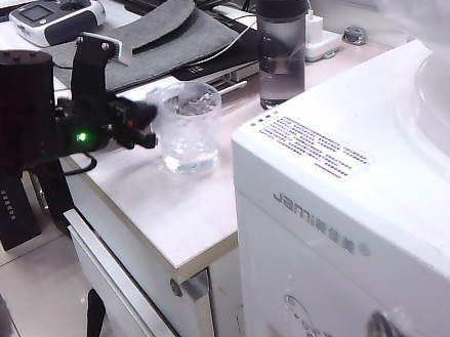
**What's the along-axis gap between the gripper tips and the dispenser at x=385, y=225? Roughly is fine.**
10 cm

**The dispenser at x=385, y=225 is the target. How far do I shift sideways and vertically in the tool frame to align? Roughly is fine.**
Right 8 cm / down 7 cm

